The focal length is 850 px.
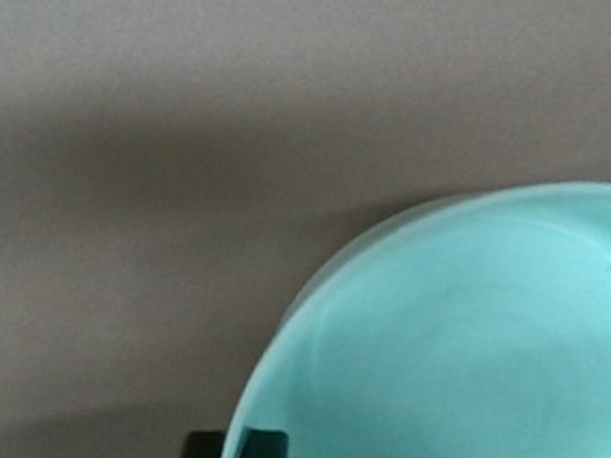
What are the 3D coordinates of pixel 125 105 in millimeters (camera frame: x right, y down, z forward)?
(-33, -23, 153)

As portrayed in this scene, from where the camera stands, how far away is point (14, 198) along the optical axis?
15.7 cm

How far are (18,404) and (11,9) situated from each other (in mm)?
77

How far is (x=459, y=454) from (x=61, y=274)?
0.294 ft

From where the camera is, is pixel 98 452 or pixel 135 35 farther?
pixel 98 452

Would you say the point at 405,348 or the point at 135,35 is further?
the point at 405,348

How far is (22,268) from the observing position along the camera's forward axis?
16.1 centimetres

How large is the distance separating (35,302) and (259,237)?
4.5 centimetres

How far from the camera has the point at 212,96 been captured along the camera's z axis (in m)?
0.15

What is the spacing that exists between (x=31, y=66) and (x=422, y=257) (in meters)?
0.08

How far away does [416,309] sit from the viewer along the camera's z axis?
0.559 ft

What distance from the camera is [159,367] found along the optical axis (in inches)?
6.66

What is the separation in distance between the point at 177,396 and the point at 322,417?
0.03 metres

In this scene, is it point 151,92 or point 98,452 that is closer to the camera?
point 151,92

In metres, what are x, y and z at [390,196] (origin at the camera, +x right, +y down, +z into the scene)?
(0.016, -0.006, 0.163)

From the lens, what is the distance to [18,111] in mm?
152

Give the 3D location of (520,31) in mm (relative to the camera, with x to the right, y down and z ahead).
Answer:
(40, -37, 156)

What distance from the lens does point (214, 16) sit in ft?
0.49

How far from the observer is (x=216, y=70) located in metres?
0.15

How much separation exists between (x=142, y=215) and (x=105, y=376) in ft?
0.11

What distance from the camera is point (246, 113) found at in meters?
0.16
